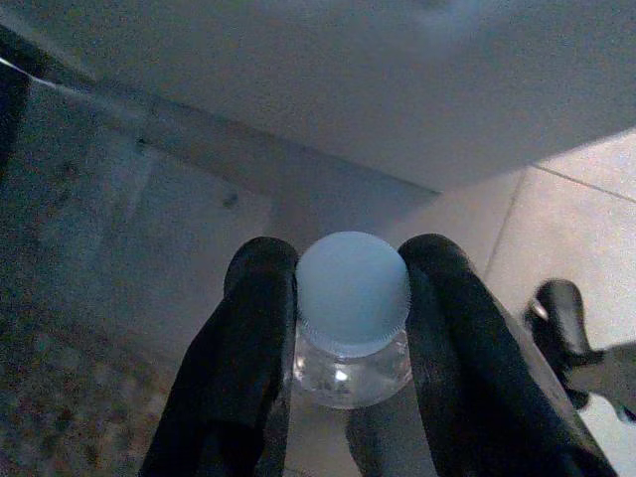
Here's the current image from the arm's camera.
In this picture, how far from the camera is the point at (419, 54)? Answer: Depth: 22.4 cm.
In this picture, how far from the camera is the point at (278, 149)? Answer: Depth: 62.7 cm.
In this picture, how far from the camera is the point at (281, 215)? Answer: Depth: 63.0 cm.
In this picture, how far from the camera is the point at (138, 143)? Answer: Depth: 64.0 cm.
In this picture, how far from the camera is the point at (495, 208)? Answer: Depth: 61.9 cm.
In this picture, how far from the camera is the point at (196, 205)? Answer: Depth: 63.6 cm.
